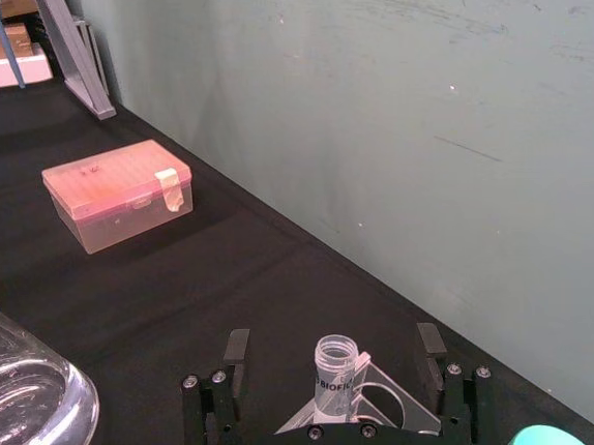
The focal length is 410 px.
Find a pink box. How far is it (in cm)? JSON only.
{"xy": [118, 194], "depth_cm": 36.5}
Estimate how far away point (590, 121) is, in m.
0.51
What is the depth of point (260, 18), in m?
0.85
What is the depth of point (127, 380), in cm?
28.4
